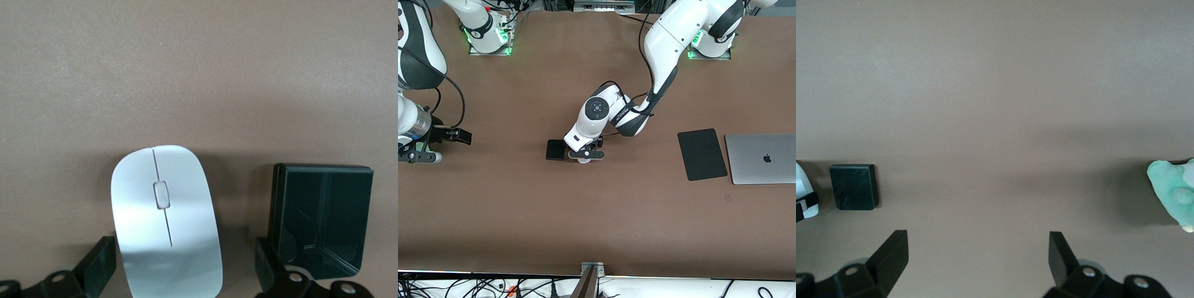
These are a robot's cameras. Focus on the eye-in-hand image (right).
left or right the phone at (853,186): left
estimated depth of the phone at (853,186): 0.426 m
